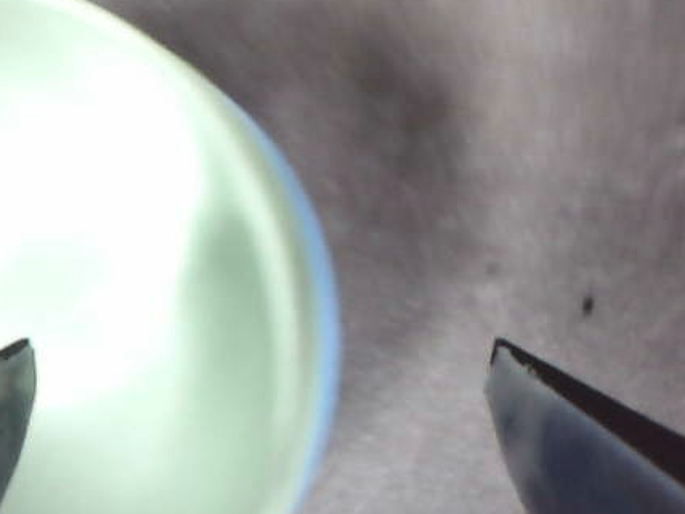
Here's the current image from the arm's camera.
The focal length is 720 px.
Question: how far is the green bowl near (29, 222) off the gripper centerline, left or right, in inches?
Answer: Left by 2.6 inches

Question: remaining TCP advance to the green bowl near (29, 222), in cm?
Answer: Around 7.6 centimeters

